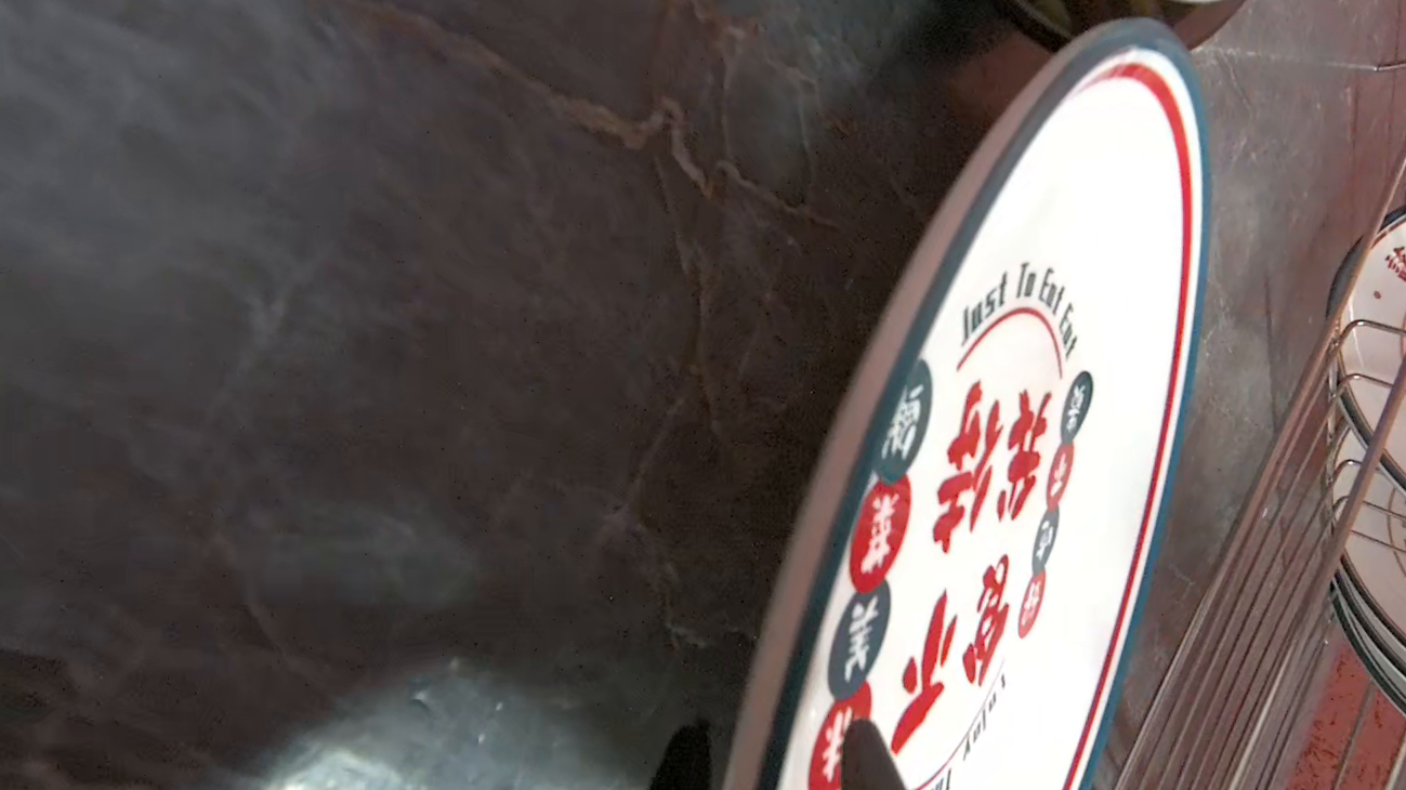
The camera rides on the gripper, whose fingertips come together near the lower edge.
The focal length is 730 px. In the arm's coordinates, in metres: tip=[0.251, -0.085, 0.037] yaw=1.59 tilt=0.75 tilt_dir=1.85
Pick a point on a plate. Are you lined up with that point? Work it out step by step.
Plate: pixel (962, 576)
Where the gripper would land if it went straight down: (643, 652)
Error right in the image: about 0.068 m
Error up in the image: about -0.010 m (as if seen from straight overhead; perspective puts the point's pixel above the landing spot)
Image right, in the arm's axes = (cos(yaw), sin(yaw)) = (cos(1.59), sin(1.59)) = (-0.019, 1.000)
Image up, in the arm's axes = (-sin(yaw), cos(yaw)) = (-1.000, -0.019)
Move = error right * image right + error up * image up = 0.068 * (-0.019, 1.000) + (-0.010) * (-1.000, -0.019) = (0.009, 0.068) m
New position = tip + move = (0.251, -0.085) + (0.009, 0.068) = (0.260, -0.017) m
Distance to move = sqrt(0.009^2 + 0.068^2) = 0.069 m
Lined up (within 0.02 m)? 0.069 >= 0.02, so no
